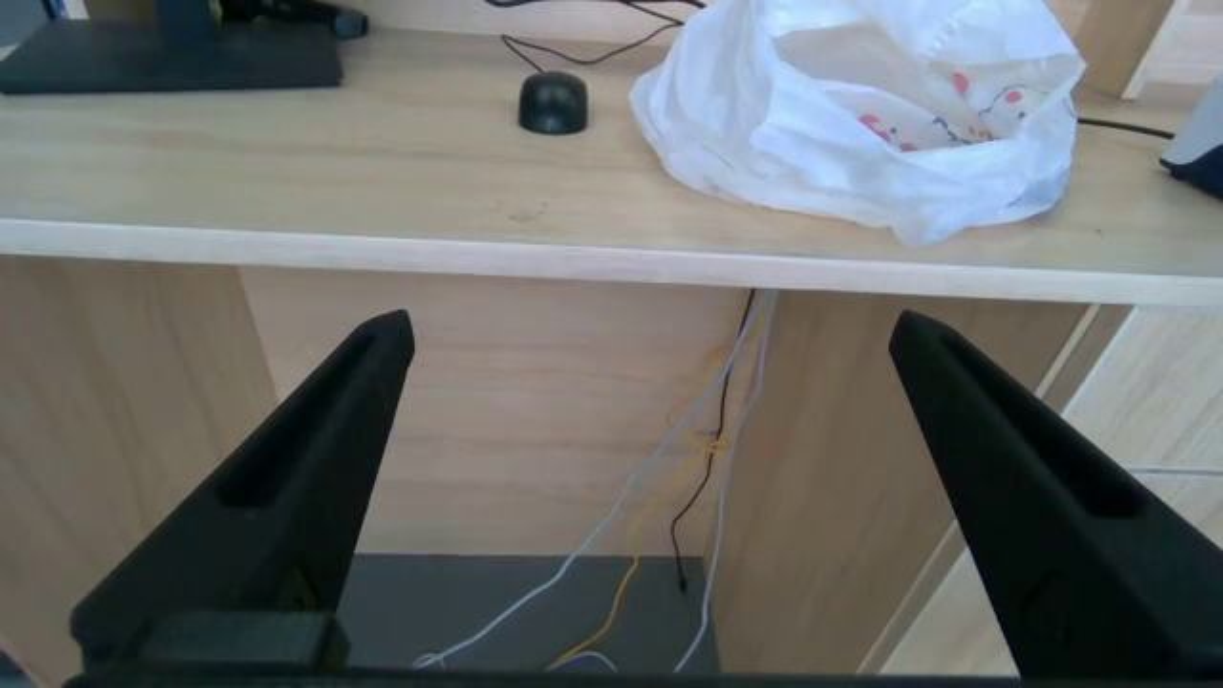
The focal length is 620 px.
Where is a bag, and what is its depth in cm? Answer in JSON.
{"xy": [860, 96], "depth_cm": 45.1}
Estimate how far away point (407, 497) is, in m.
1.102
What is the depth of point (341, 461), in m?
0.095
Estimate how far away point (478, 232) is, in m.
0.320
